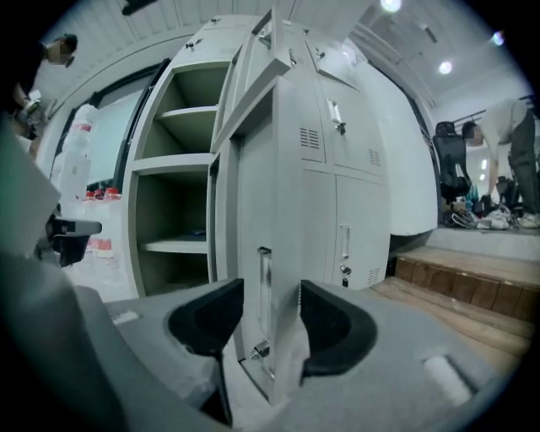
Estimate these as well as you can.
Order the surface at column 294, row 288 and the surface at column 370, row 202 by distance to the camera: which is closest?
surface at column 294, row 288
How do the surface at column 359, row 151 and the surface at column 170, row 153 compare, which is closer to the camera?
surface at column 359, row 151
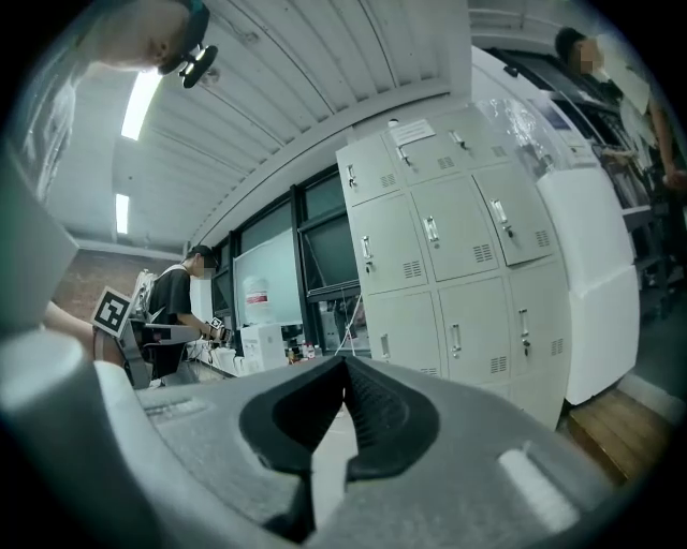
Order the surface at column 420, row 285 and the surface at column 271, row 232 by distance to the camera: which is closest?
surface at column 420, row 285
How do the surface at column 259, row 300 and the surface at column 426, row 298 compare, which is closer to the camera?
surface at column 426, row 298
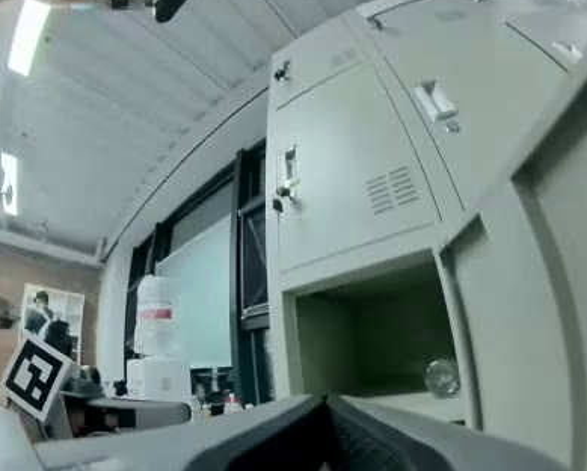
Order the surface at column 341, row 281 and the surface at column 260, row 154 by distance to the camera: which is closest?
surface at column 341, row 281
How do the surface at column 266, row 358 and the surface at column 142, row 103 compare, which is closer to the camera?
surface at column 266, row 358
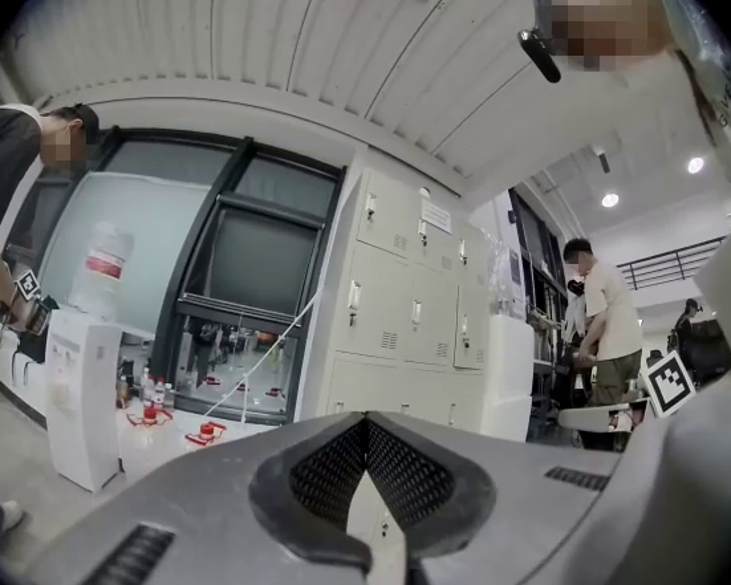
Order the surface at column 409, row 360 and the surface at column 206, row 195 by distance to the camera: which is closest?
surface at column 409, row 360
How do the surface at column 524, row 220 and the surface at column 443, row 194 compare, which is closer to the camera?
surface at column 443, row 194
